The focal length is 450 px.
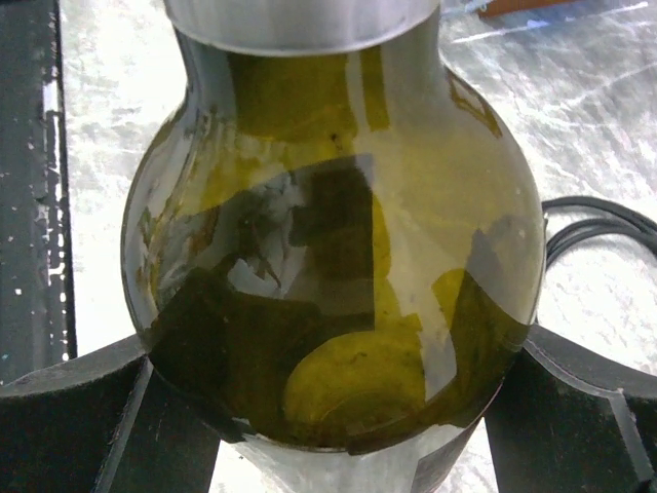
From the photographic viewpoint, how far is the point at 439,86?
6.4cm

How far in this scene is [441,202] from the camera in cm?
6.5

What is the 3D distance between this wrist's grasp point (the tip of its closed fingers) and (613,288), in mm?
246

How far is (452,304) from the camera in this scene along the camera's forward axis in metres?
0.069

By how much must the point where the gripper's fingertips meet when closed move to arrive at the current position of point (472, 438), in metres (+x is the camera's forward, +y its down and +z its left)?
(0.118, 0.100, -0.079)

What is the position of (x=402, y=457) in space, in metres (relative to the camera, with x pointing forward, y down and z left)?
(0.081, 0.039, -0.014)

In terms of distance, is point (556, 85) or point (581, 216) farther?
point (556, 85)

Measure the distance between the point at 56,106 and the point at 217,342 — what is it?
0.389m

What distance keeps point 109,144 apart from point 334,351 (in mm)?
354

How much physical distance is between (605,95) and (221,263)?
41.8 cm

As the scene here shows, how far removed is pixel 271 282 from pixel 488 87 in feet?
1.210

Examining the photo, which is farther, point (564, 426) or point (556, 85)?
point (556, 85)

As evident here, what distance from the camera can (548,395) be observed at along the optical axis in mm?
76

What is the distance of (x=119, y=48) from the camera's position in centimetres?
40.2

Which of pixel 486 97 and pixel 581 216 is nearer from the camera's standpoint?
pixel 581 216

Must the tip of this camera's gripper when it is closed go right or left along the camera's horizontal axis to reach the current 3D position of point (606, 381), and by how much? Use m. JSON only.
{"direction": "right", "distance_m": 0.036}

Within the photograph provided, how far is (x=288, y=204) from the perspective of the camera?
6.2cm

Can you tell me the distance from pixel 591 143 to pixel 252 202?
37.3cm

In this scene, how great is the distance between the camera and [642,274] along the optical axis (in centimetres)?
30.2

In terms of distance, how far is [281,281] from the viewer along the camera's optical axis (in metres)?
0.065

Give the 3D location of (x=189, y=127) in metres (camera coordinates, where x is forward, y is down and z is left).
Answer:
(0.069, -0.018, 0.021)

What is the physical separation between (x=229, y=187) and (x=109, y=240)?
30.0 cm

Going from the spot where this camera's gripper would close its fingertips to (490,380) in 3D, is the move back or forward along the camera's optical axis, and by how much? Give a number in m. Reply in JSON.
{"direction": "back", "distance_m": 0.069}

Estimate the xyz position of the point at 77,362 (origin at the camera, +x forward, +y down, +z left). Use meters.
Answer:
(0.092, 0.023, 0.049)

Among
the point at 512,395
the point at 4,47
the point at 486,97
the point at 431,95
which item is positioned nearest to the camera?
the point at 431,95

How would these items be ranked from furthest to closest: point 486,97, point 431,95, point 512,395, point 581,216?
point 486,97, point 581,216, point 512,395, point 431,95

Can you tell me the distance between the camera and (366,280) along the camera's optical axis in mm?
64
